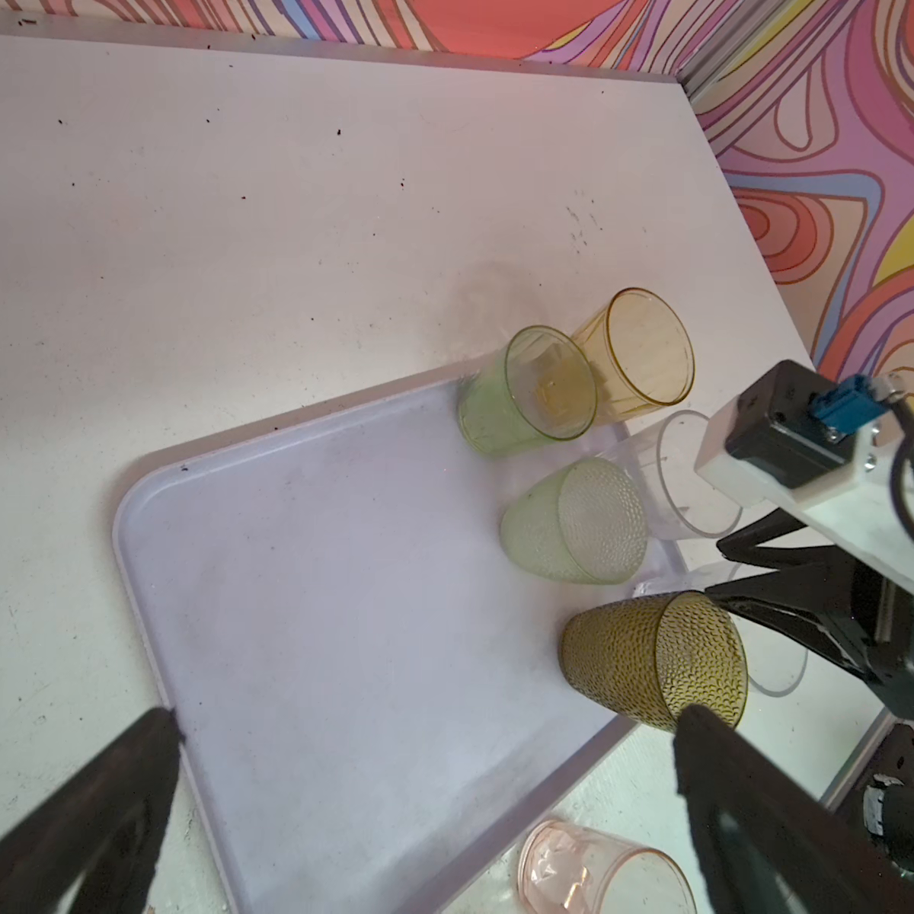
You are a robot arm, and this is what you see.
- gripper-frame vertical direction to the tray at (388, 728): down
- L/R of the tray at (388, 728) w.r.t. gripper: left
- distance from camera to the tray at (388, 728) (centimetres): 30.5
